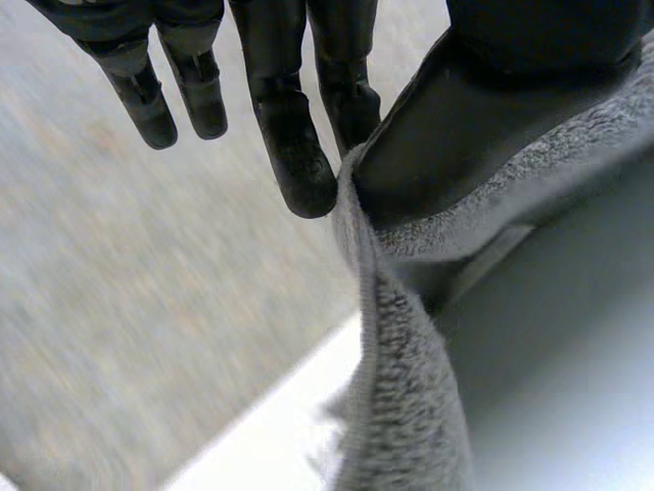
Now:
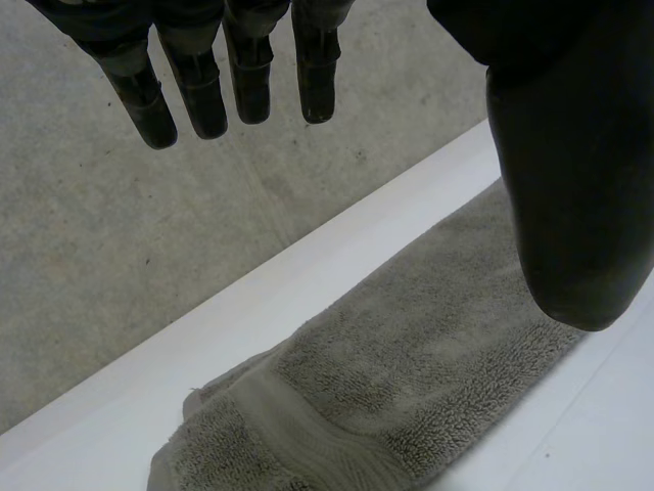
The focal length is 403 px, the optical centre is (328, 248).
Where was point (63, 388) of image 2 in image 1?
[205, 444]
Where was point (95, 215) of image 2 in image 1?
[218, 262]
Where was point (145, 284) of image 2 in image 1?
[271, 328]
